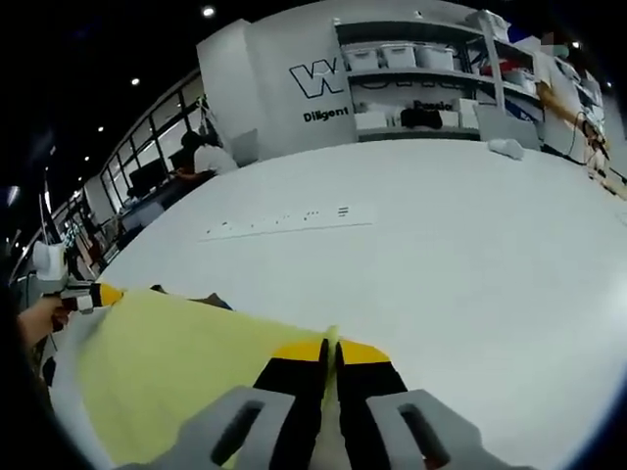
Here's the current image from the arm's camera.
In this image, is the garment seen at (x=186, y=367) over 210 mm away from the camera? no
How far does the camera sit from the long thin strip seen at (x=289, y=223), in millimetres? 270 mm
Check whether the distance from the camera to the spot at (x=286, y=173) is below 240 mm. no
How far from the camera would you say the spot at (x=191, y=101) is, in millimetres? 2221 mm
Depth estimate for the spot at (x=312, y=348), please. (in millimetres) 94 mm
